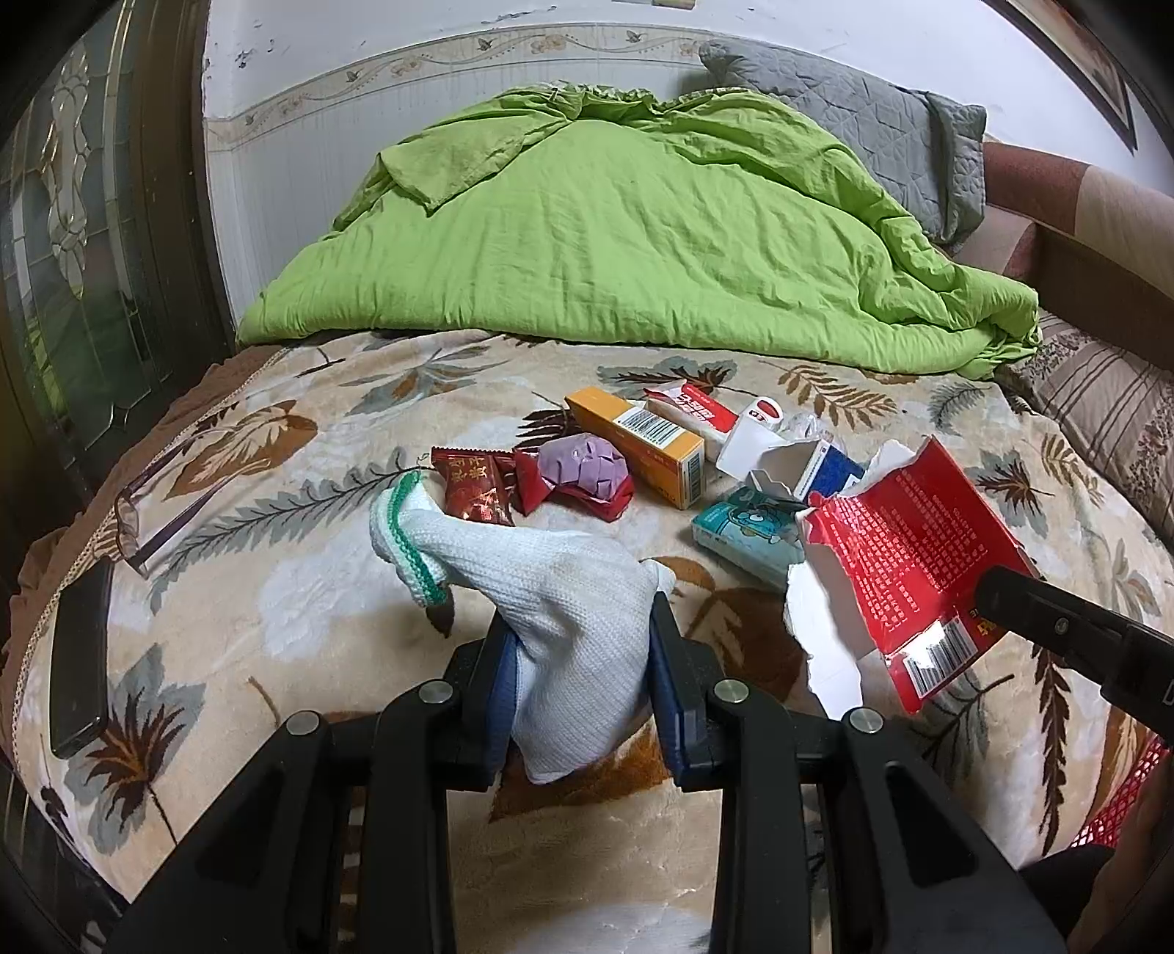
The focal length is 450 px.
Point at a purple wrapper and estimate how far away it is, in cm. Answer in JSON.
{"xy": [588, 461], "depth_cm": 25.8}
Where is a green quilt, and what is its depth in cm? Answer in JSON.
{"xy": [577, 213], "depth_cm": 50.0}
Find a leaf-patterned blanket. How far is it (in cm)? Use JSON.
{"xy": [254, 604], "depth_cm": 20.0}
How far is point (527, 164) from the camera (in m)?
0.512
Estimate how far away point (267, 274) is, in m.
0.815
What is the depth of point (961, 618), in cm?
11.1
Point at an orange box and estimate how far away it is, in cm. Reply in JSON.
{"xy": [662, 452], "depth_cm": 25.7}
